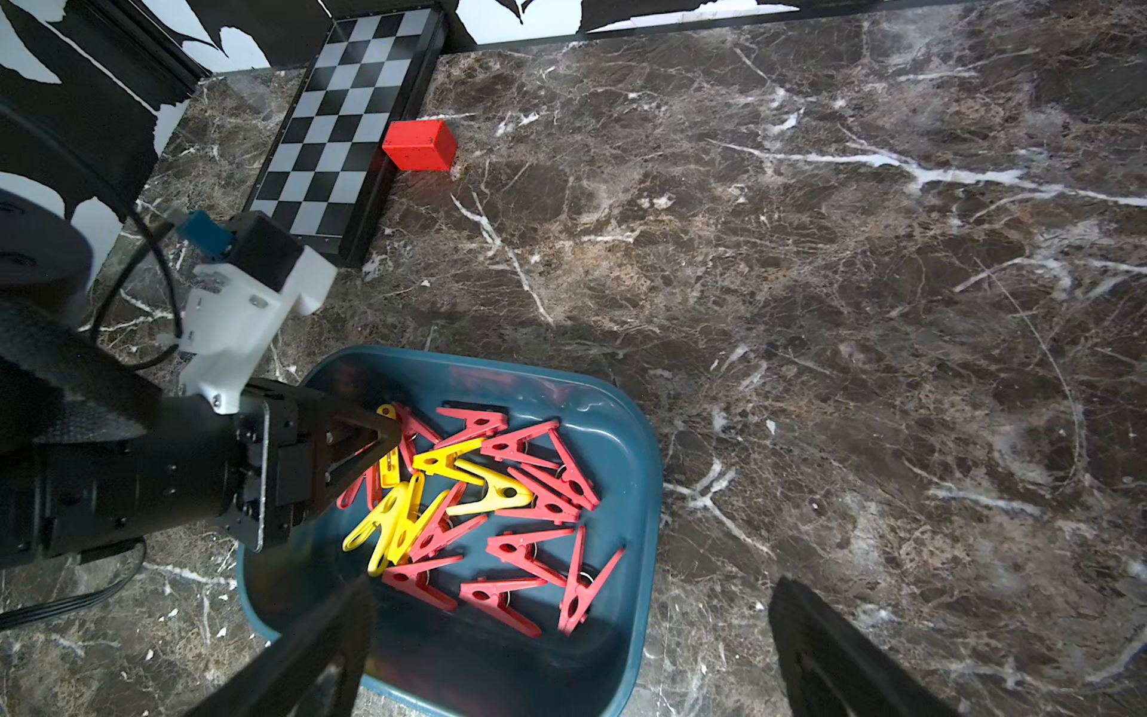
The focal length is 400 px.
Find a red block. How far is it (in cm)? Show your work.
Location: (419, 144)
Edges: (382, 145), (457, 145)
Apparent span = 457 - 382 = 75 px
Actual span ≈ 6.8 cm
Distance = focal length × actual span / apparent span = 400 × 6.8 / 75 = 36.3 cm
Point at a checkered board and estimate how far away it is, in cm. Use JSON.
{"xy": [335, 142], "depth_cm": 39.3}
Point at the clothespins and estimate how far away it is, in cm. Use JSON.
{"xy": [496, 490], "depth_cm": 26.9}
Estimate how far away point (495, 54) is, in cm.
41.7
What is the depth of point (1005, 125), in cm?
26.9
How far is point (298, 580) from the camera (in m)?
0.264
